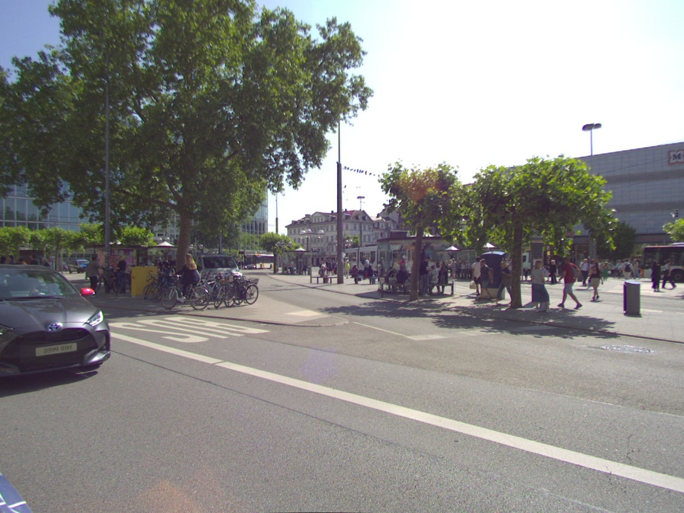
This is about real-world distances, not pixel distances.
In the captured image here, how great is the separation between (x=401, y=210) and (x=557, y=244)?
5.93 metres

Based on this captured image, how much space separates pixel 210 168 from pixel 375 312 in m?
14.6

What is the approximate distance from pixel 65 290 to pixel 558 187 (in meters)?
12.6

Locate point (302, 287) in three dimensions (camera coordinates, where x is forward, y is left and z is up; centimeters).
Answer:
(2823, 267, -202)

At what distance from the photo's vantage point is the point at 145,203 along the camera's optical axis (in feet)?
84.2

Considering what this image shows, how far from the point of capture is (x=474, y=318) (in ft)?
42.7

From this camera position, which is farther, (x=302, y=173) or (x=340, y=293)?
(x=302, y=173)

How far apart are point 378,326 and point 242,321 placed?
146 inches

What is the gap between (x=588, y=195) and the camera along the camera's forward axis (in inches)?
483

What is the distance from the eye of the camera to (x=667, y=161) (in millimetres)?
53860

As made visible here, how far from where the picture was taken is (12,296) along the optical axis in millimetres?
6129

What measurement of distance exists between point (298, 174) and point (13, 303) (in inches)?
901

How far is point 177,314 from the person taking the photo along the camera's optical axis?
12890 mm

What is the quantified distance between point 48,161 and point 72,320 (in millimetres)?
19997

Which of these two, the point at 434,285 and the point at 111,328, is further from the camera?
the point at 434,285

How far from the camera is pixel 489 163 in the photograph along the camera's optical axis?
15.9m

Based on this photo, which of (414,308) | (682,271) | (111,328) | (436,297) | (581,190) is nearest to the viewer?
(111,328)

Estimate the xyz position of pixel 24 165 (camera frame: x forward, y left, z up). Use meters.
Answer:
(20.96, 16.22, 4.52)

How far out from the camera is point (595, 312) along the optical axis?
14069 mm

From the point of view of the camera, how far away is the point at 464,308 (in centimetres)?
1546

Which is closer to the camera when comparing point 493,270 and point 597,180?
point 597,180

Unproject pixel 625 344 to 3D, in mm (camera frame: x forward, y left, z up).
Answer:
(8689, -5566, -1676)

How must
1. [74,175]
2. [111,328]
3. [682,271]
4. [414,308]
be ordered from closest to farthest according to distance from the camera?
[111,328] → [414,308] → [74,175] → [682,271]
